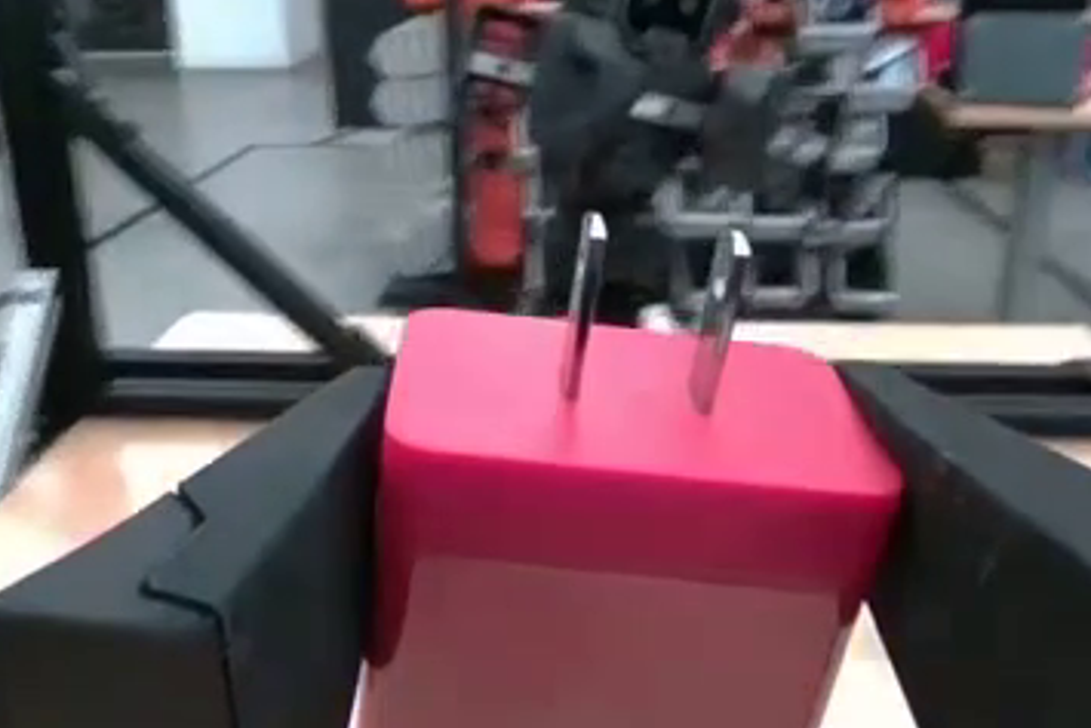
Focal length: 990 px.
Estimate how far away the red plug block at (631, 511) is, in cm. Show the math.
Physical size ≈ 4.3 cm
Endpoints: (383, 491), (885, 532)
Size in the image = √((885 − 383)² + (532 − 491)²) = 504 px
Depth = focal length × physical size ÷ size in the image = 990 × 4.3 ÷ 504 = 8.4 cm
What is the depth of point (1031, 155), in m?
2.39
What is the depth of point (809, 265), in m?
2.15
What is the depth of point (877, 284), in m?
2.22
